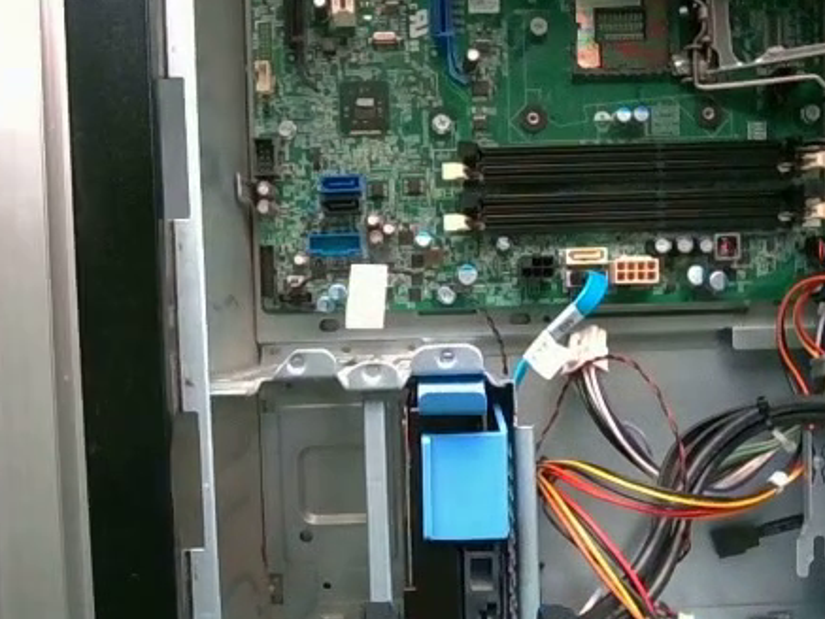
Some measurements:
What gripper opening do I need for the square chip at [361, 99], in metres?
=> 0.020 m
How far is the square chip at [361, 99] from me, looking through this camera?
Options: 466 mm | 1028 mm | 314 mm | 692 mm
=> 314 mm
